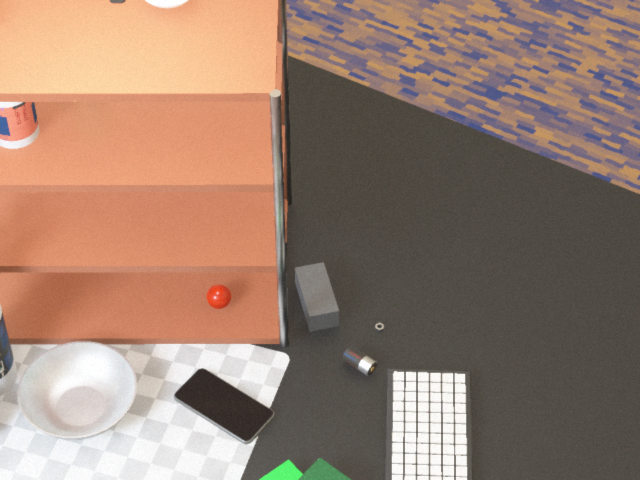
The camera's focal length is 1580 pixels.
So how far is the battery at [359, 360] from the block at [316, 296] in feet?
0.4
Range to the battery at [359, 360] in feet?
8.1
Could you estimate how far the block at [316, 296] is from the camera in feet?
8.3
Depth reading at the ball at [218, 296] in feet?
8.3
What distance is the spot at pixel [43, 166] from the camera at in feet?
7.4
